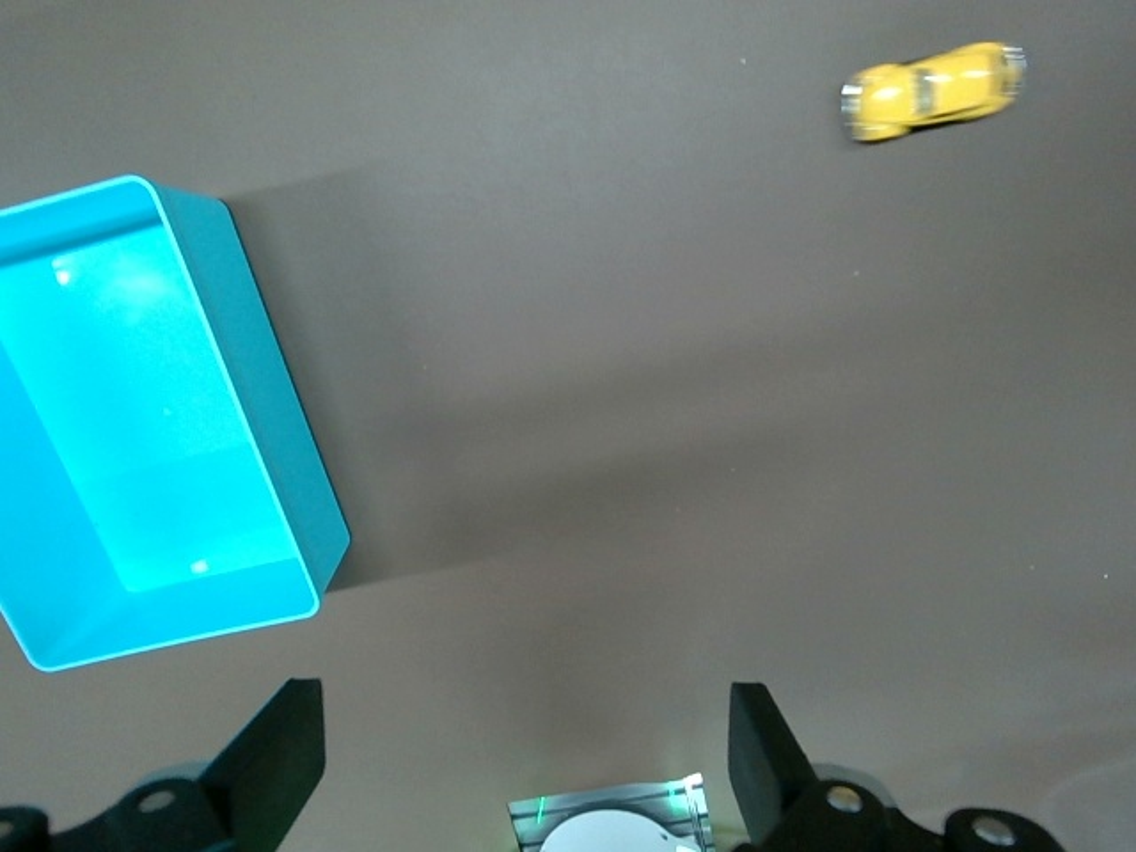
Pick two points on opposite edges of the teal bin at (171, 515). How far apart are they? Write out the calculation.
Physical size ≈ 33.3 cm
Edges: (92, 187), (188, 640)
Size in the image = √((188 - 92)² + (640 - 187)²) = 463 px
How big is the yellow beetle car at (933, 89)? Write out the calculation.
Physical size ≈ 12.7 cm
Edges: (842, 112), (1025, 68)
Size in the image = √((1025 - 842)² + (112 - 68)²) = 188 px
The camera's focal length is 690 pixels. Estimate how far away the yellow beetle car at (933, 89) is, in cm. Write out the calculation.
Distance = focal length × physical size / size in the image = 690 × 12.7 / 188 = 46.6 cm
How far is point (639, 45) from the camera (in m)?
0.48
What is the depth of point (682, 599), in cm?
61.2
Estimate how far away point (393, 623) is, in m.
0.63
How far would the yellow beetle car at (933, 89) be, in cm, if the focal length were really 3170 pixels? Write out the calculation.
Distance = focal length × physical size / size in the image = 3170 × 12.7 / 188 = 214.1 cm
